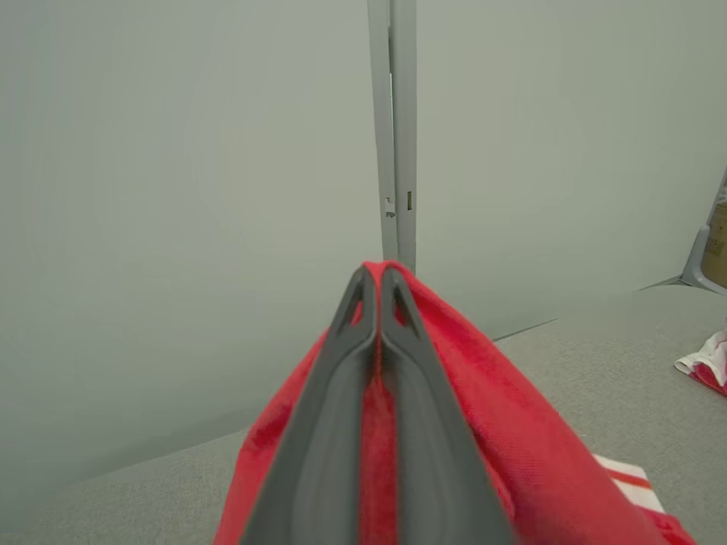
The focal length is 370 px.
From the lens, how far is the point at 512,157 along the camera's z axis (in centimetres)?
56.1

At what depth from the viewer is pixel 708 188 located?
788mm

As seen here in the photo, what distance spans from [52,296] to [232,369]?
226 mm

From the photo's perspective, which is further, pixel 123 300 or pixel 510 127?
pixel 510 127

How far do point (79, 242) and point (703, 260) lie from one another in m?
1.275

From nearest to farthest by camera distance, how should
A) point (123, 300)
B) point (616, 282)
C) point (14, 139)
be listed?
point (14, 139), point (123, 300), point (616, 282)

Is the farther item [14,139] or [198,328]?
[198,328]

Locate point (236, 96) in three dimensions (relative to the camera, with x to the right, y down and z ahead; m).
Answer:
(-0.129, -0.180, 0.368)

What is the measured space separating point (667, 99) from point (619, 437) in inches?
24.67

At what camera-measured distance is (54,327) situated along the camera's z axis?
40.3 cm

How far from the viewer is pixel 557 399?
0.362 metres

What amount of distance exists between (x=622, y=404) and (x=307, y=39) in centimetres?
48.5

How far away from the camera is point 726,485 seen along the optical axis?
0.903 ft

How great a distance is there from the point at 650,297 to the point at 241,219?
55.0 cm

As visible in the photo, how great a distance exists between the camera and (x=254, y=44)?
0.358 metres

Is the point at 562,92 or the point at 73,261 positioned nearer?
the point at 73,261

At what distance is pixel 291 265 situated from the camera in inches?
19.01

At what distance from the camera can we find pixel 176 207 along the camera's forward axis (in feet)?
1.292

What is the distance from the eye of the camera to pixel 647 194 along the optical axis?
0.712 m

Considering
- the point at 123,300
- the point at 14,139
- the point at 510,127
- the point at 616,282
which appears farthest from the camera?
the point at 616,282

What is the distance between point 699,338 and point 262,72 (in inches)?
22.59

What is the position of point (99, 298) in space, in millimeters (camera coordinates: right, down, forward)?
(-296, 29, 407)

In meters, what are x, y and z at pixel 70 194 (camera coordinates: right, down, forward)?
(-0.290, -0.077, 0.355)
